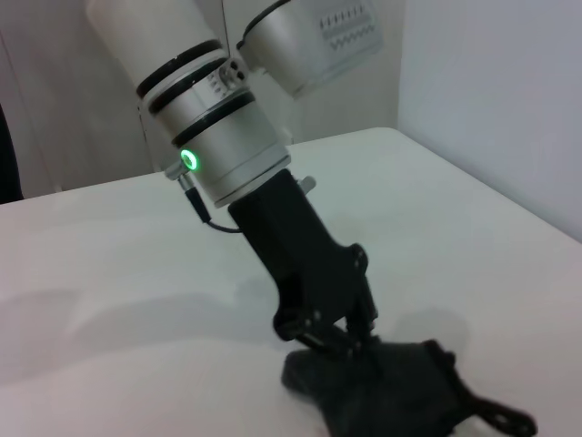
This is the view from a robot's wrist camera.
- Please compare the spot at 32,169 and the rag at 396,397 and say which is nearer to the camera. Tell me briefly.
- The rag at 396,397 sits closer.
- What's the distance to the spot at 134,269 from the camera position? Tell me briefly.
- Estimated at 547 mm.
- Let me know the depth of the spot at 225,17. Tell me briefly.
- Approximately 1568 mm.
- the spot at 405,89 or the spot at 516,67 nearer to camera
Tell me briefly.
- The spot at 516,67 is the nearer one.
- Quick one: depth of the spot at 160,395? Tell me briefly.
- Depth: 406 mm.
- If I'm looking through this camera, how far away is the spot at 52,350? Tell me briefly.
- Estimated at 455 mm.
